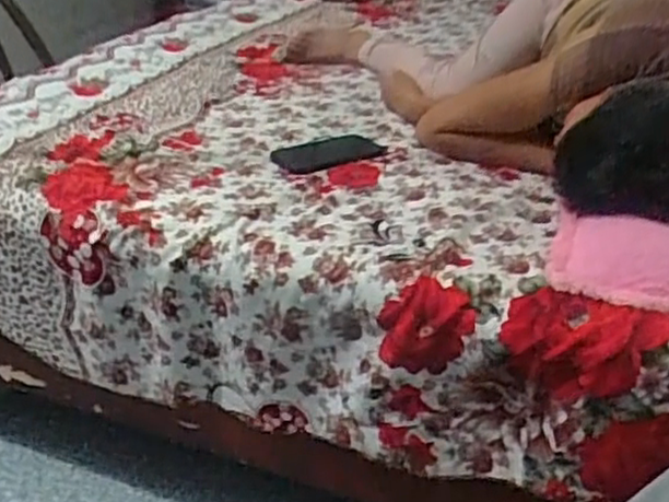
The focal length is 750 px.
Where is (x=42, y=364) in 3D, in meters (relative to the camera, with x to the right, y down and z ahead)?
(-0.429, 0.167, 1.084)

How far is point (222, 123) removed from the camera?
3.987 feet

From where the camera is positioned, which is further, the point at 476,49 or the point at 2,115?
the point at 476,49

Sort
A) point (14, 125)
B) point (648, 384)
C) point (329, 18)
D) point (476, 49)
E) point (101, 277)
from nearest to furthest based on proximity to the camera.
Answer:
point (648, 384)
point (101, 277)
point (14, 125)
point (476, 49)
point (329, 18)

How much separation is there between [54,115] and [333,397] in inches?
24.73

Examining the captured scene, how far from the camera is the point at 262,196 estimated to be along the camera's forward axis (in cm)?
99.3

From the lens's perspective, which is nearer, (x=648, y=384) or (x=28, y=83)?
(x=648, y=384)

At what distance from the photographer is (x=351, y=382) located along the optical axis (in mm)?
883

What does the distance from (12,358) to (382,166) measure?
2.034ft

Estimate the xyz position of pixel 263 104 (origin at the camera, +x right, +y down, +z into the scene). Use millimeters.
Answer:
(-124, -257, 1316)

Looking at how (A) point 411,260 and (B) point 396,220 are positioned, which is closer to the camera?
(A) point 411,260

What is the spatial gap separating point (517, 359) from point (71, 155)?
0.674 metres

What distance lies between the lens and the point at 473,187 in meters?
1.056

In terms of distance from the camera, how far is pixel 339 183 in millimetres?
1060

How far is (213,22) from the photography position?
5.594 ft

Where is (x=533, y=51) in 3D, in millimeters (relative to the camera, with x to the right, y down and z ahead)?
(362, -361, 1382)

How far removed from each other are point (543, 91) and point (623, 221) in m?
0.345

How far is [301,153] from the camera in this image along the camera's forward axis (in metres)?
1.110

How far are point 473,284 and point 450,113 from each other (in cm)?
45.4

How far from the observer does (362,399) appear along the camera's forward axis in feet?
2.864

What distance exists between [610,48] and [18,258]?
843mm

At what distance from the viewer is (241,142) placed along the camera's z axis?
3.762 ft

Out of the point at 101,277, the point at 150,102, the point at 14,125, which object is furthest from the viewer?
the point at 150,102
